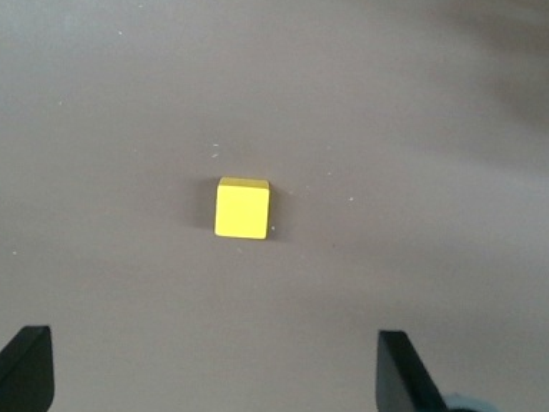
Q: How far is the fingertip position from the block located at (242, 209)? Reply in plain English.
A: The block located at (242, 209) lies roughly 37.0 centimeters from the fingertips.
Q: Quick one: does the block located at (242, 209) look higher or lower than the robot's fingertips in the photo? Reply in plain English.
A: In the photo, the block located at (242, 209) appears higher than the robot's fingertips.
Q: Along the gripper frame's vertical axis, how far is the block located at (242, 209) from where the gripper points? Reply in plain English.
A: The up/down offset of the block located at (242, 209) from the tool axis, in gripper coordinates, is 4.8 centimeters down.
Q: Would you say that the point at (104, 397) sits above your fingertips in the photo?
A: No.
